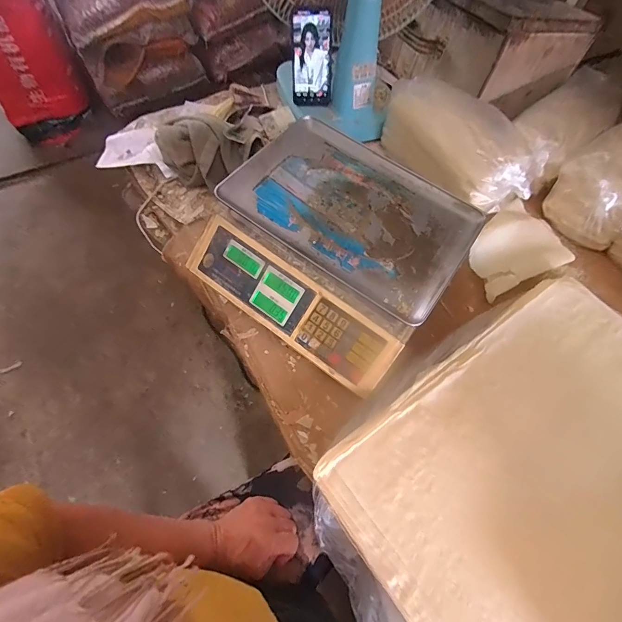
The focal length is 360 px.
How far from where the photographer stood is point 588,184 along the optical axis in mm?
597

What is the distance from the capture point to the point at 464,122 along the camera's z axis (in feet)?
1.965

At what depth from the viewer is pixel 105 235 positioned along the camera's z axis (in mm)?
1120

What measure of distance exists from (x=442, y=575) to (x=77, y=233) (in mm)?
1255

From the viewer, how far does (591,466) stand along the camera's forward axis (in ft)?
1.461

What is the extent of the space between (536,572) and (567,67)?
36.20 inches

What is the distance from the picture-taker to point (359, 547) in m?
0.400

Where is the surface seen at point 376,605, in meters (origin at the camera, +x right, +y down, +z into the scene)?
(0.075, 0.340, 0.417)

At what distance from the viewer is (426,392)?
47.9cm

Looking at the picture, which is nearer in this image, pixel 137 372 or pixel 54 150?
pixel 137 372

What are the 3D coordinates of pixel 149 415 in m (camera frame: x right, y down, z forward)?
(-0.414, 0.267, 0.926)

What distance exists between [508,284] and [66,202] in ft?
4.132

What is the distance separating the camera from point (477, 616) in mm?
368

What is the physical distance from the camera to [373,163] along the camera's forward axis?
565 millimetres

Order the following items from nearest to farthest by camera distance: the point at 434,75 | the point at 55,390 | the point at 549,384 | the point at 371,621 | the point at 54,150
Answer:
the point at 371,621 < the point at 549,384 < the point at 434,75 < the point at 55,390 < the point at 54,150

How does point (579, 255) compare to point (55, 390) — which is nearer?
point (579, 255)

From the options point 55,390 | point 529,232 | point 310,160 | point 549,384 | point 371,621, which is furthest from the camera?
point 55,390

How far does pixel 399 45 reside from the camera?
0.862 m

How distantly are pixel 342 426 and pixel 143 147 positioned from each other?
0.664 m

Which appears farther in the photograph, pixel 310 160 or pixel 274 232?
pixel 310 160

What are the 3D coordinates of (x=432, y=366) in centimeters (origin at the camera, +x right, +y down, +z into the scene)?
(16.8, 7.7, 49.9)

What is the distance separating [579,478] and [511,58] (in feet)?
2.343

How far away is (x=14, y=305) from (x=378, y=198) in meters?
1.062
